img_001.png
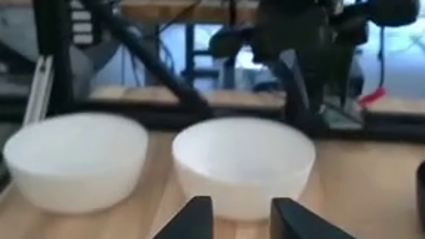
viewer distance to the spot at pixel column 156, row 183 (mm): 578
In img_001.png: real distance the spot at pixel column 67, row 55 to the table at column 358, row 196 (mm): 436
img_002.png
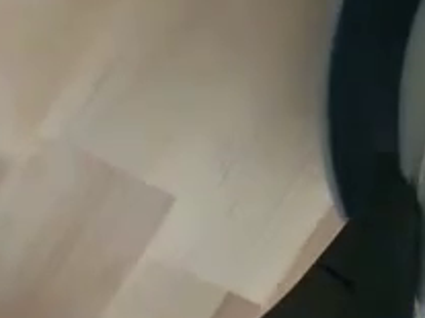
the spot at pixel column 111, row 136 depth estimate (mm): 192
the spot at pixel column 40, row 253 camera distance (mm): 202
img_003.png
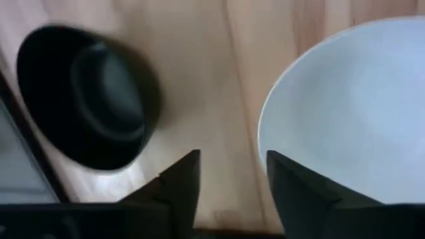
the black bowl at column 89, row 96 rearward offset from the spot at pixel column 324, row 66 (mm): 104
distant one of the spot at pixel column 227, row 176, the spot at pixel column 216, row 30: spot at pixel column 227, row 176
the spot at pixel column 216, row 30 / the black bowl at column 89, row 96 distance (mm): 194
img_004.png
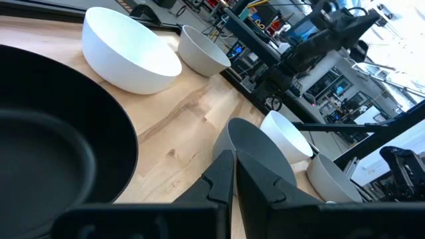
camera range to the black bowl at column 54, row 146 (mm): 204
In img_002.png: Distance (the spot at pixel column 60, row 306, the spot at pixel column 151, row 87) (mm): 69
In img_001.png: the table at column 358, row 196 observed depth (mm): 554
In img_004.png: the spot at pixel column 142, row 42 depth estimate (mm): 394
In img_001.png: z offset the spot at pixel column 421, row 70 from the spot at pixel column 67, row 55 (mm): 2831
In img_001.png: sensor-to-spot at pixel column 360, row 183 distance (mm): 579
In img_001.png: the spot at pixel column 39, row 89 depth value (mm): 674
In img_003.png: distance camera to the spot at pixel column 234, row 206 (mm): 290
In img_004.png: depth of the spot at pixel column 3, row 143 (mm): 179
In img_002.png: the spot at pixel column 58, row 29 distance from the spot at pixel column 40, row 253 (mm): 63
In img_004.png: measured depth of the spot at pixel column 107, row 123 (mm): 230
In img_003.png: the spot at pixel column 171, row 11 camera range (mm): 217
